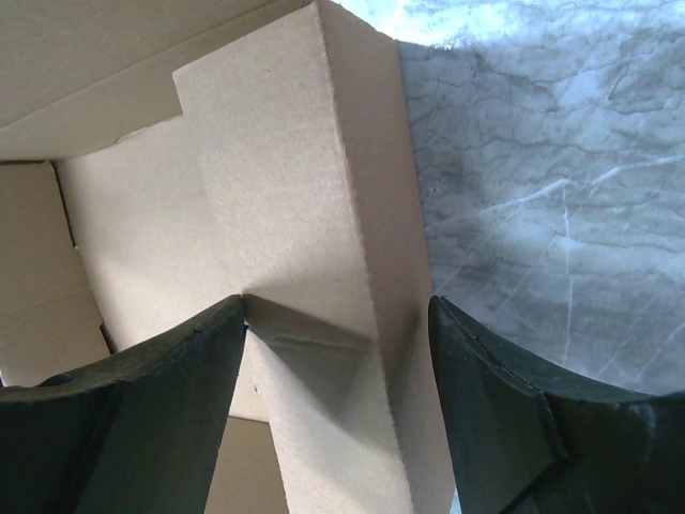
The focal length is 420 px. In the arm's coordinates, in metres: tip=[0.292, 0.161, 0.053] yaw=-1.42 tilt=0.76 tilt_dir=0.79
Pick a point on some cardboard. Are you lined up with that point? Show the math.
Cardboard: pixel (298, 125)
Spot straight below the gripper: (335, 307)
Offset right in the picture ~ 0.002 m
Offset up in the picture ~ 0.061 m
Picture right, in the arm's axes = (cos(yaw), sin(yaw)) = (cos(-1.42), sin(-1.42)) = (0.150, -0.989)
Picture up, in the arm's axes = (-sin(yaw), cos(yaw)) = (0.989, 0.150)
Move = offset right * picture right + offset up * picture up = 0.002 * (0.150, -0.989) + 0.061 * (0.989, 0.150) = (0.061, 0.007) m
New position = tip + move = (0.292, 0.161) + (0.061, 0.007) = (0.353, 0.168) m
Length of the move = sqrt(0.061**2 + 0.007**2) = 0.061 m
Lined up (within 0.02 m)? 0.061 >= 0.02, so no
